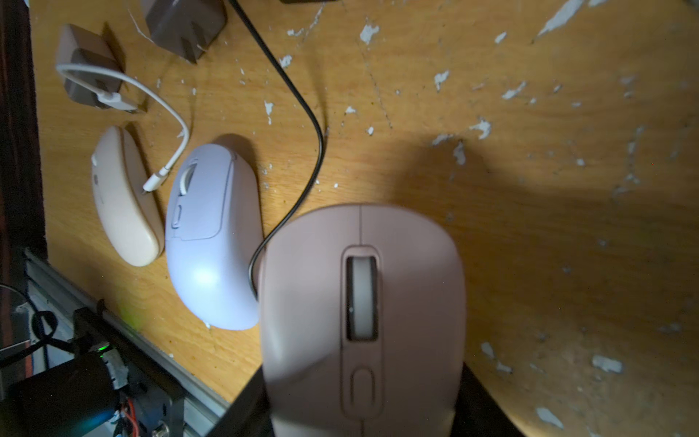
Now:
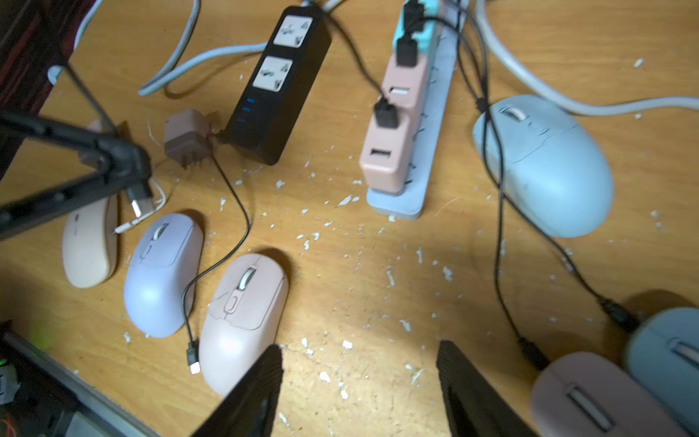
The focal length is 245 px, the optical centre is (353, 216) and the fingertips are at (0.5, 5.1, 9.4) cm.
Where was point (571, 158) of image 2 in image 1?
out of view
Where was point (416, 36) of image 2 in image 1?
out of view
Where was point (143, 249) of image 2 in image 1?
[173, 213]
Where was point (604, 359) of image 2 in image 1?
out of view
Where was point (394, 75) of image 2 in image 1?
out of view
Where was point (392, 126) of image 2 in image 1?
out of view
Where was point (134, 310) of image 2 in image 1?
[192, 303]
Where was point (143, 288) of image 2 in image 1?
[192, 270]
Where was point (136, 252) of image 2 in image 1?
[167, 220]
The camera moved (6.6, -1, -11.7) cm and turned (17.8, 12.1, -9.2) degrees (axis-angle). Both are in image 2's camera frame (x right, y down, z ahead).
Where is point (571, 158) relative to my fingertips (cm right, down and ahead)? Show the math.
In image 1: out of view, so can't triangulate
Depth by eye ~ 15.9 cm
Right of the camera ~ 14.2 cm
Down from the camera ~ -3.5 cm
From the fingertips = (right, down, depth) - fingertips = (14.2, -3.5, 15.9) - (0.5, 5.1, 9.4) = (13.7, -8.6, 6.5) cm
Would closing now pinch that exact spot? no
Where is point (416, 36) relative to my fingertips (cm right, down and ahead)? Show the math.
In image 1: out of view, so can't triangulate
Depth by eye ~ 15.9 cm
Right of the camera ~ 4.1 cm
Down from the camera ~ -10.9 cm
From the fingertips = (right, down, depth) - fingertips = (4.1, -10.9, 15.9) - (0.5, 5.1, 9.4) = (3.6, -16.0, 6.5) cm
Would closing now pinch that exact spot? no
